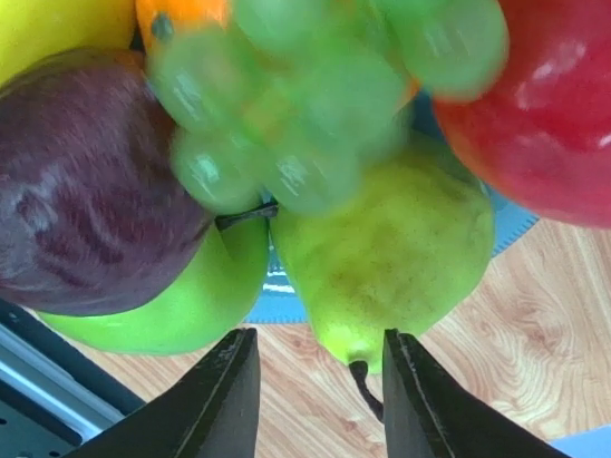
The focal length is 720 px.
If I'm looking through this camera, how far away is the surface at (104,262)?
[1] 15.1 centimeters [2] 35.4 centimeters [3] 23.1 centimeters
1

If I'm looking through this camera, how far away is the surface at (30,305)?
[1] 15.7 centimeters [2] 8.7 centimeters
1

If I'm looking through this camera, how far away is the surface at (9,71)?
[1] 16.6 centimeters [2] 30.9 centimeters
1

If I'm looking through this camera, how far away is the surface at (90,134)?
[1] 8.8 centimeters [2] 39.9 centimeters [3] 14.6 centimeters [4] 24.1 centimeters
3

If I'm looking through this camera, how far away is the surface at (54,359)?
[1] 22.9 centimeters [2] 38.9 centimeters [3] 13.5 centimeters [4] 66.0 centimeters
2

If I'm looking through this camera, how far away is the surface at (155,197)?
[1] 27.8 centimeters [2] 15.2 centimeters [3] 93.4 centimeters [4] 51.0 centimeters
2

